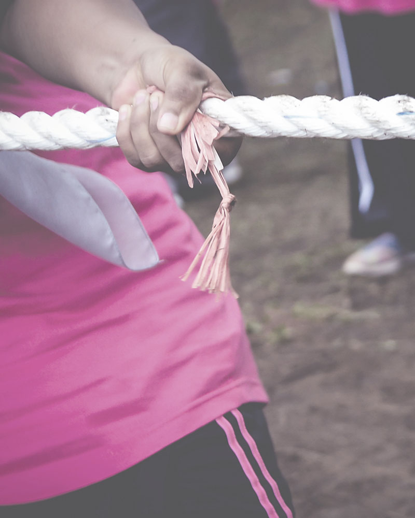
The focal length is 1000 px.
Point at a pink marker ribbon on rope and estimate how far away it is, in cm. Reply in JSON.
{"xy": [221, 225], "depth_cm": 93.3}
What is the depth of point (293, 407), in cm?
188.0
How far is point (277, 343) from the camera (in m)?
2.20
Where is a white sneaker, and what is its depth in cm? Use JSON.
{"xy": [377, 258], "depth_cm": 241.9}
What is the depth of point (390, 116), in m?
0.91
